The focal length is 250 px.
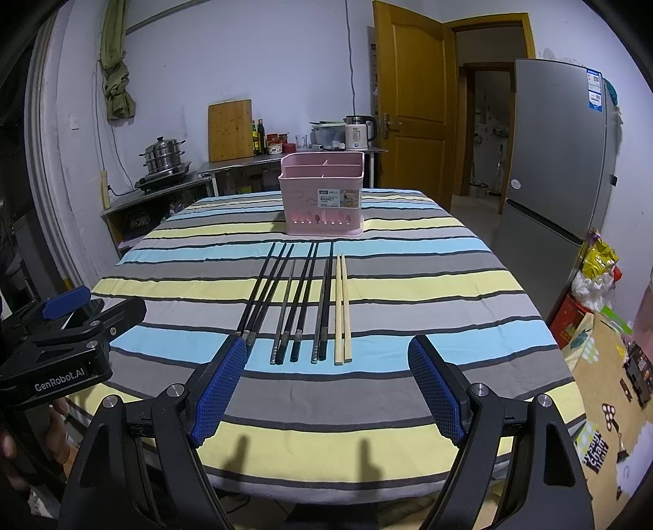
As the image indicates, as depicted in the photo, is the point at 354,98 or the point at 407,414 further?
the point at 354,98

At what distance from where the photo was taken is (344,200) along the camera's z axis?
1.360ft

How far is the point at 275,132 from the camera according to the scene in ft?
5.27

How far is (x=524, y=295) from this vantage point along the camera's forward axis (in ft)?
0.89

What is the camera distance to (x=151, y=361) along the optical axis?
8.68 inches

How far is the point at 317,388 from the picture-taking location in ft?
0.67

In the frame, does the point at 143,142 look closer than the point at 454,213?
Yes

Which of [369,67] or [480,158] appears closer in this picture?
[369,67]

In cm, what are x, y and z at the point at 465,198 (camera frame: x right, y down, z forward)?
(192.3, -102.7, 294.8)

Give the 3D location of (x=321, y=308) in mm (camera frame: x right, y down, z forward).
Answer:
(-3, 41, 288)

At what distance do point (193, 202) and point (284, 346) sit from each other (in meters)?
1.36

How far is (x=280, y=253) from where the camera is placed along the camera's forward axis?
394 mm

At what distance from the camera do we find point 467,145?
8.919 ft

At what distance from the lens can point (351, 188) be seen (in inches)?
15.75

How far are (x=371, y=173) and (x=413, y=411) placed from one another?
1.64m

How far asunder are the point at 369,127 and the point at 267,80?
0.83 m

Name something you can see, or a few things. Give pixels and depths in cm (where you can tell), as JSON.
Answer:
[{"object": "pink utensil basket", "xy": [323, 200], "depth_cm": 42.0}, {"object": "orange door", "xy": [412, 94], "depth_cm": 142.5}, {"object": "striped tablecloth", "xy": [408, 281], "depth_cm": 32.0}, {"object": "grey fridge", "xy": [559, 155]}]

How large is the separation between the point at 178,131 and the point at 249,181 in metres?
0.69
